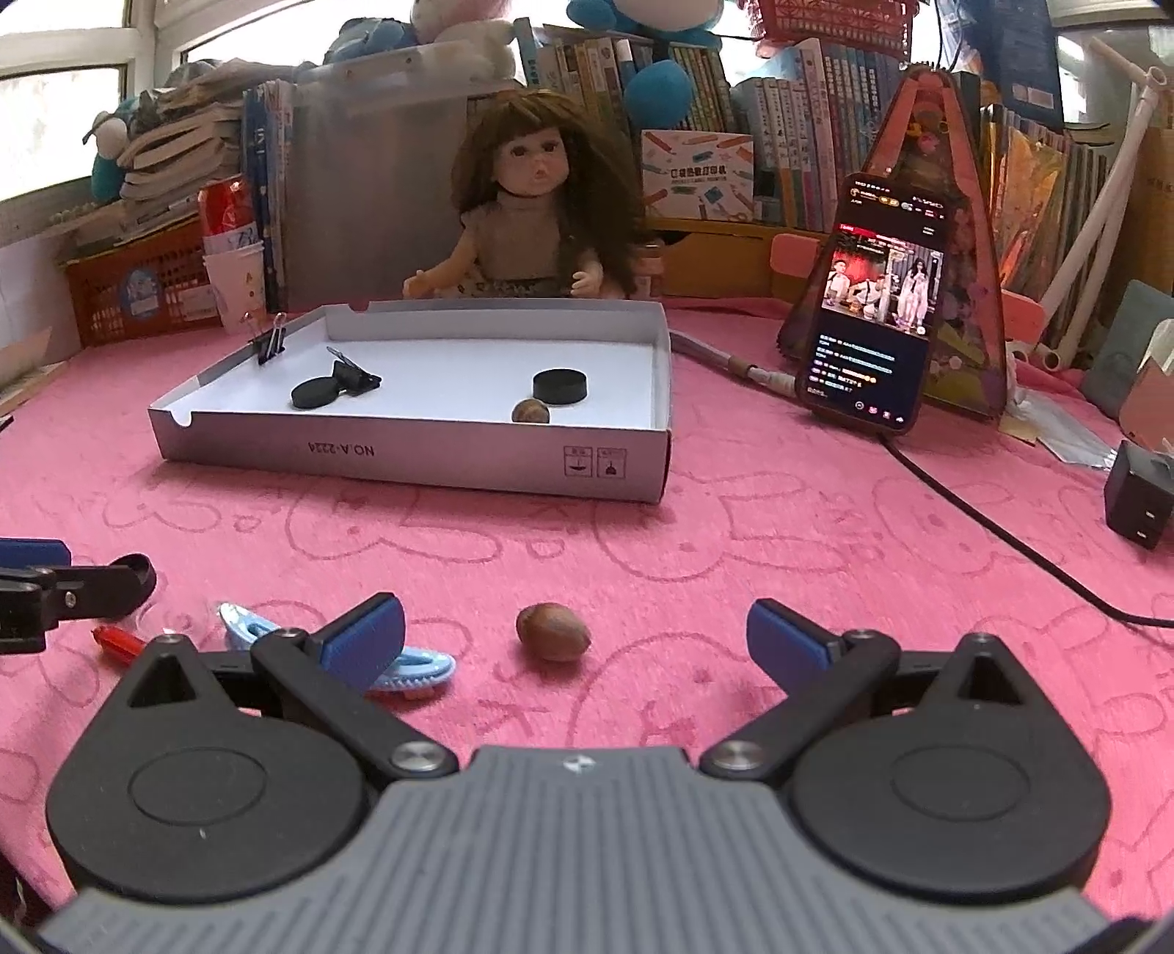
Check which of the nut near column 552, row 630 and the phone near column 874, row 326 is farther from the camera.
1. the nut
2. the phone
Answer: 2.
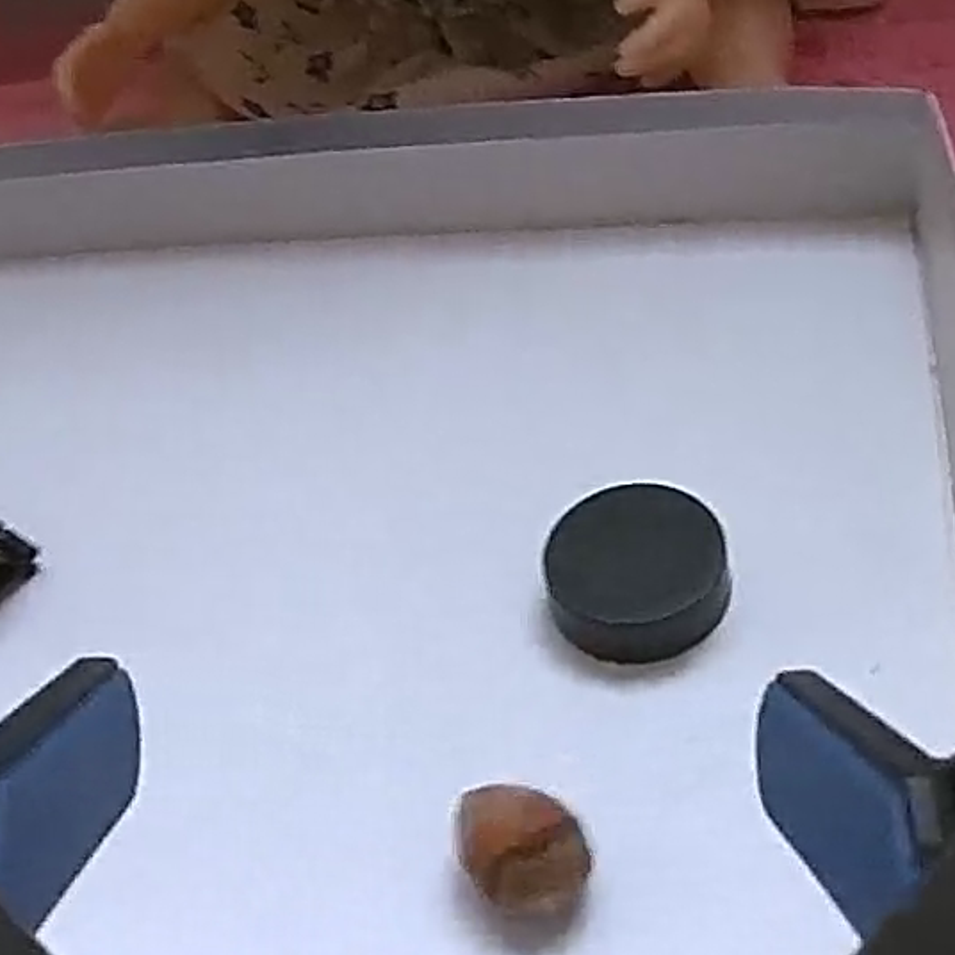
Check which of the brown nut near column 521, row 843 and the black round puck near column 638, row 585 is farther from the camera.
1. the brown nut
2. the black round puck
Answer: 2.
